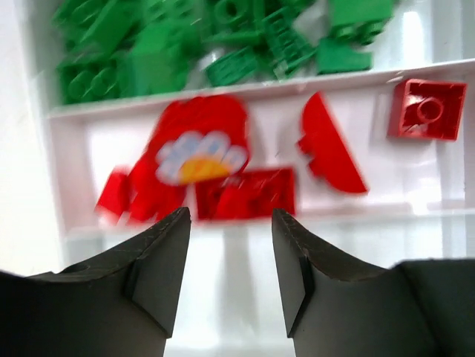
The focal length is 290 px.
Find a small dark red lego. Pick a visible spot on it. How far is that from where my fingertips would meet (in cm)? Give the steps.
Where the fingertips would meet: at (228, 214), depth ≈ 14.9 cm
Small dark red lego: at (426, 111), depth ≈ 16.5 cm
Ahead = object depth − fingertip depth = 16.5 − 14.9 = 1.6 cm
Right of the fingertips ≈ 11.3 cm
Down from the fingertips ≈ -5.7 cm
Total distance = √(ahead² + right² + down²) = √(1.6² + 11.3² + (-5.7)²) = 12.8 cm
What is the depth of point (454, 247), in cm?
18.8
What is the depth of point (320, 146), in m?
0.16
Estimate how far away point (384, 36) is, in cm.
18.0
